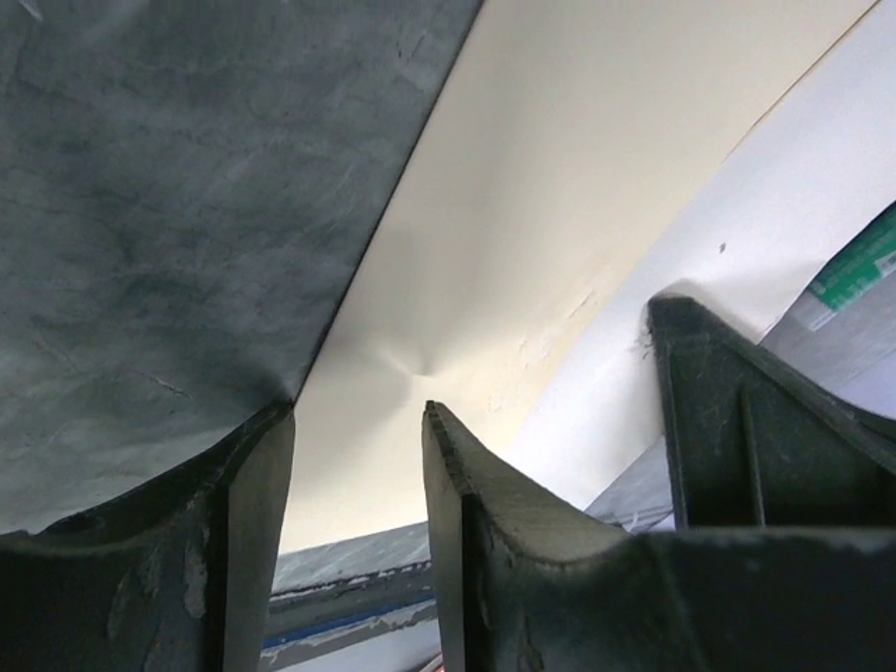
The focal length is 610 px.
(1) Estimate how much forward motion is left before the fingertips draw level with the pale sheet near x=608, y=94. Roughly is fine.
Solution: 29 millimetres
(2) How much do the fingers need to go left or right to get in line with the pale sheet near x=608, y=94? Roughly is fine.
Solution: 50 millimetres to the right
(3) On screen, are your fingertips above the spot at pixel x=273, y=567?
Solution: yes
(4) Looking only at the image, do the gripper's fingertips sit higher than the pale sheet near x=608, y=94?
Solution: no
